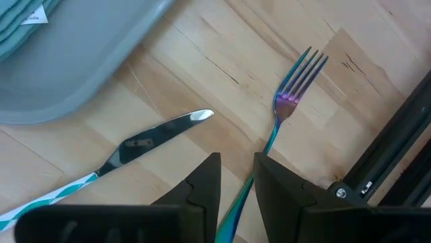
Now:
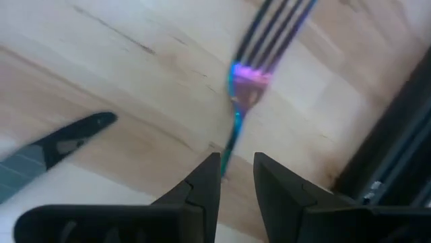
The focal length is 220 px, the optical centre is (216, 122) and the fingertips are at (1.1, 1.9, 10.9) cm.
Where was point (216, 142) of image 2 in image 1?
[263, 138]
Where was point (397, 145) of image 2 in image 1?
[384, 158]
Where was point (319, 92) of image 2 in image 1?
[330, 117]
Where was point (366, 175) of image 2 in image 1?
[361, 176]
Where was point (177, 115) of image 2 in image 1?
[244, 117]
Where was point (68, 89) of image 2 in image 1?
[194, 95]
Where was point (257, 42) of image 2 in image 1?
[292, 81]
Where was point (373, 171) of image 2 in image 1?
[366, 173]
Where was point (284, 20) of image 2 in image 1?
[308, 71]
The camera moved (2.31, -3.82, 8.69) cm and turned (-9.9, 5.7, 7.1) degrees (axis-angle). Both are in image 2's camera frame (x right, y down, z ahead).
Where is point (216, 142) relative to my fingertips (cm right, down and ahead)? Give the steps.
Same point in image 1: (263, 138)
Lens distortion: small
With the camera's turn undone = (263, 138) rotated by (9.9, -5.7, -7.1) degrees = (240, 95)
Parallax in y = 95 - 142 = -47 px
Pixels from centre = 95 - 122 = -27 px
Depth = (focal length * move down - pixels from centre * move ahead) / parallax = (220 * (-3.82) - (-27) * 8.69) / (-47) = (-840.4 - (-234.63)) / (-47) = -605.77 / (-47) = 12.9 cm
Right of the camera = (x - centre x) * depth / focal length = (216 - 216) * 12.9 / 220 = 0.0 cm
Down from the camera = (y - centre y) * depth / focal length = (142 - 122) * 12.9 / 220 = 1.2 cm
Offset = (right, down, depth) - fingertips = (0.0, 1.2, 12.9) - (1.1, 1.9, 10.9) = (-1.1, -0.7, 2.0) cm
If I closed now, would that point be between the fingertips? no
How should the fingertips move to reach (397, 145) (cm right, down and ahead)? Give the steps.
Same point in image 1: (384, 158)
Lens distortion: small
With the camera's turn undone = (384, 158) rotated by (9.9, -5.7, -7.1) degrees = (352, 100)
Parallax in x = 352 - 397 = -45 px
Pixels from centre = 352 - 216 = 136 px
Depth = (focal length * move right - pixels from centre * move ahead) / parallax = (220 * 2.31 - 136 * 8.69) / (-45) = (508.2 - 1181.84) / (-45) = -673.64 / (-45) = 15.0 cm
Right of the camera ≈ 12.5 cm
Down from the camera ≈ 1.5 cm
Offset = (right, down, depth) - fingertips = (12.5, 1.5, 15.0) - (1.1, 1.9, 10.9) = (11.4, -0.4, 4.1) cm
If I closed now, would that point be between the fingertips? no
